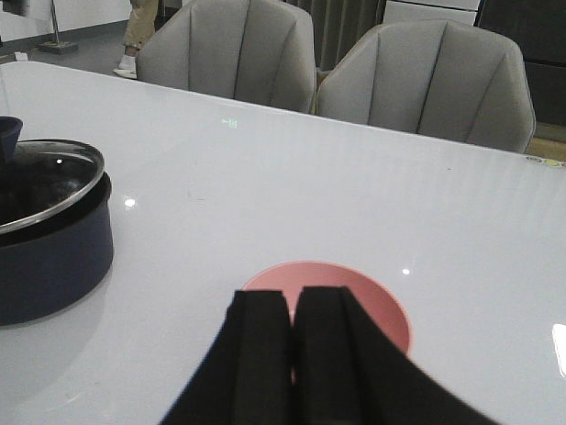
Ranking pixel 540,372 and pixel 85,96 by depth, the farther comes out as pixel 85,96.
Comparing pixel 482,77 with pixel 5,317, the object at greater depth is pixel 482,77.
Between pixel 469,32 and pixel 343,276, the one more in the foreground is pixel 343,276.
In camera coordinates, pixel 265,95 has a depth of 1.188 m.
